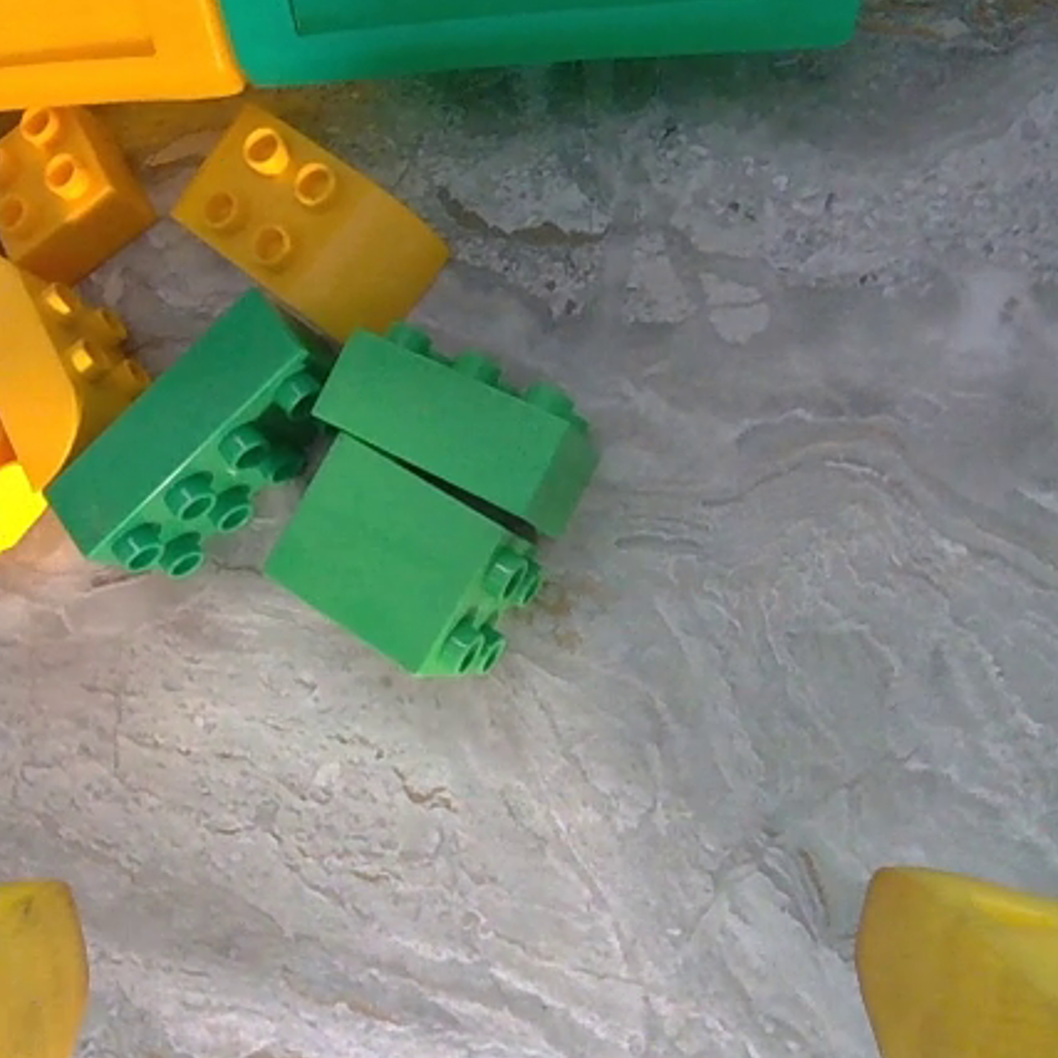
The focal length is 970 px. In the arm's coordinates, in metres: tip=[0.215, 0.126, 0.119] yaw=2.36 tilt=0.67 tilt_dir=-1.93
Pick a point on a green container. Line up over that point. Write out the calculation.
Green container: pixel (531, 13)
Going straight down, the gripper lands at: (634, 811)
Offset right in the picture ≈ -0.005 m
Offset up in the picture ≈ 0.147 m
Picture right, in the arm's axes = (cos(yaw), sin(yaw)) = (cos(2.36), sin(2.36)) = (-0.710, 0.704)
Picture up, in the arm's axes = (-sin(yaw), cos(yaw)) = (-0.704, -0.710)
Move = offset right × picture right + offset up × picture up = -0.005 × (-0.710, 0.704) + 0.147 × (-0.704, -0.710) = (-0.100, -0.108) m
New position = tip + move = (0.215, 0.126) + (-0.100, -0.108) = (0.115, 0.018) m
Length of the move = √((-0.100)² + (-0.108)²) = 0.147 m
Lined up before the move (within 0.02 m)? 0.147 ≥ 0.02, so no
